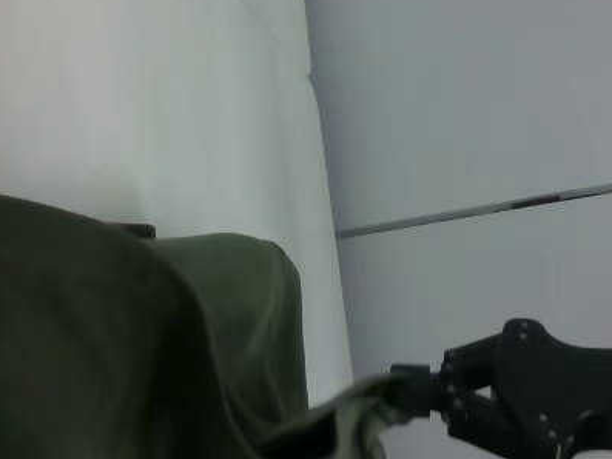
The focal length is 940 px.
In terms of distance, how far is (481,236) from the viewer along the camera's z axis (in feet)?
2.773

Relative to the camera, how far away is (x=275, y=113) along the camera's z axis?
0.729m

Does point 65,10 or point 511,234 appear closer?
point 65,10

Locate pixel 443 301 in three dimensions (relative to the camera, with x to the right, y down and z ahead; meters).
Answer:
(0.122, 0.064, 0.847)

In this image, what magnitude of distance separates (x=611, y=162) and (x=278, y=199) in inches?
12.21

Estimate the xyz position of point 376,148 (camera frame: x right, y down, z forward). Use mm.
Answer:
(66, -76, 882)

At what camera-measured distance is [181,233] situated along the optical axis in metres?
0.497

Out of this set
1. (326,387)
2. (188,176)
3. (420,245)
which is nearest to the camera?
(188,176)

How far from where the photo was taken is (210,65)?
596mm

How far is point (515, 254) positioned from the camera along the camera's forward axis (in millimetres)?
835

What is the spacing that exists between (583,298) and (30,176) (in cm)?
57.7

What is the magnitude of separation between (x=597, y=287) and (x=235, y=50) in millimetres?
378

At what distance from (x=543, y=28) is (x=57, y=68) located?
1.870 ft

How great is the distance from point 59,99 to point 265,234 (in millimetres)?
272

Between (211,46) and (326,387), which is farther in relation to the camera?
(326,387)

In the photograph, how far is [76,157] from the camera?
39.6 cm

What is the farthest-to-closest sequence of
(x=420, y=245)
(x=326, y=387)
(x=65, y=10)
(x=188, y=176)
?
(x=420, y=245), (x=326, y=387), (x=188, y=176), (x=65, y=10)

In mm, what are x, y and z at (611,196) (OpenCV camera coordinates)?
(259, -28, 819)

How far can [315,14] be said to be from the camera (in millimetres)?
920

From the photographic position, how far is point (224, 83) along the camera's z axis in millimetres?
619

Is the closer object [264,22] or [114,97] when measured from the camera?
[114,97]

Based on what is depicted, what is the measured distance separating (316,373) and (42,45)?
39.5cm

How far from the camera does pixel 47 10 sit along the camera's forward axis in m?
0.394
